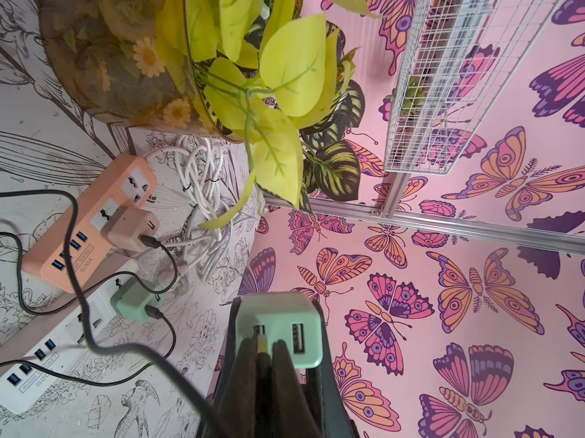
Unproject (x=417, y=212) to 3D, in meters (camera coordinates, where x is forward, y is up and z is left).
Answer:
(0.795, 0.019, -0.371)

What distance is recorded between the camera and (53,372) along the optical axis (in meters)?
0.20

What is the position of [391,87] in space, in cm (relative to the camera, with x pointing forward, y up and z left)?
(48.8, 23.4, -18.3)

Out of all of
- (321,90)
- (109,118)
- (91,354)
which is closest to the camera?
(321,90)

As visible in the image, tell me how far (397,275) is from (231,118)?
693 millimetres

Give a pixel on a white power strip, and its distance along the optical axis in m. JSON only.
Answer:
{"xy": [51, 349], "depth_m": 0.217}

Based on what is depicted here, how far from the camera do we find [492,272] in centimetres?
73.3

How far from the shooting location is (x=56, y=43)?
197 millimetres

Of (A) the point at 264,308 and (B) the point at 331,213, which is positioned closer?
(A) the point at 264,308

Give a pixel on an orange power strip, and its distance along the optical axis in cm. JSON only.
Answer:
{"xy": [76, 231], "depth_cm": 22.6}

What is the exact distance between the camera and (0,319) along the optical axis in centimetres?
19.6

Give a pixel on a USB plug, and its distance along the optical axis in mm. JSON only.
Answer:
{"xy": [261, 341], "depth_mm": 91}

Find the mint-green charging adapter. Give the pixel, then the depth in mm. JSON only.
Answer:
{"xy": [279, 317], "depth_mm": 115}

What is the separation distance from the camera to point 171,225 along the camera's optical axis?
0.41 m

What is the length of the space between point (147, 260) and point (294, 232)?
54.6 cm

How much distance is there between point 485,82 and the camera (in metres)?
0.45

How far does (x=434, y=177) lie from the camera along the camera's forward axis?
0.66m

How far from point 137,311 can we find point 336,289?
0.59m

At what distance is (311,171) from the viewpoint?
311 mm

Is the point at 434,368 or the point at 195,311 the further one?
the point at 434,368

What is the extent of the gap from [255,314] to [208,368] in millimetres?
633
